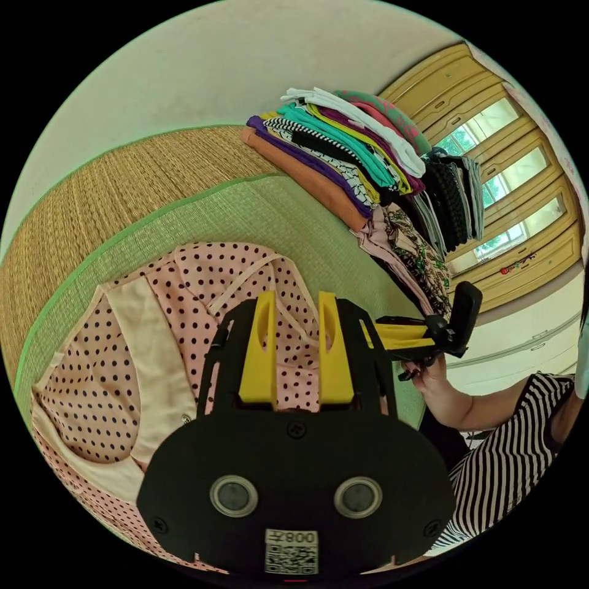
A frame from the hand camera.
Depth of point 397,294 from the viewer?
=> Around 25.9 in.
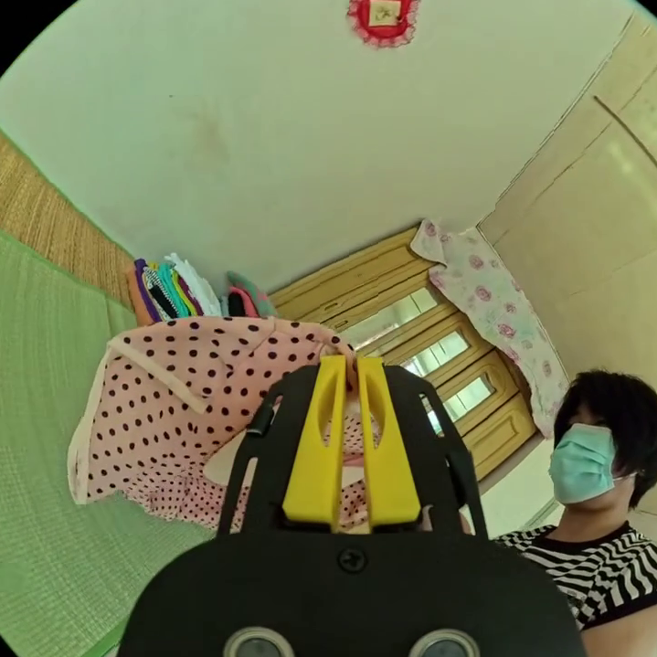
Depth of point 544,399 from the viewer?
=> Around 77.7 in.
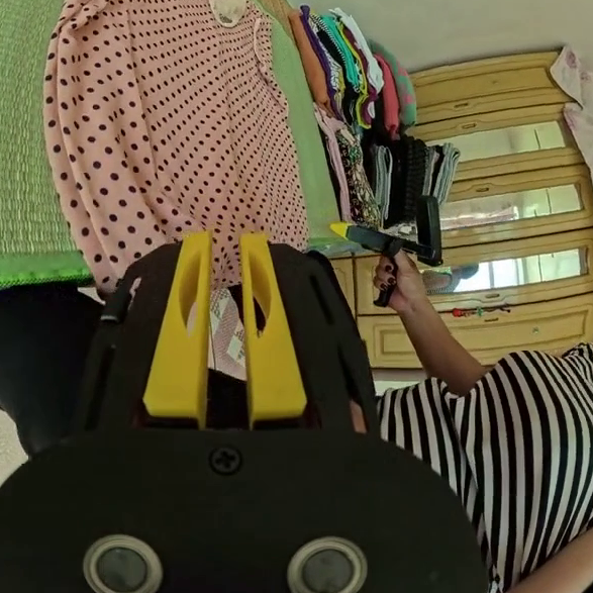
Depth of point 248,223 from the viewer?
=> Around 21.3 in.
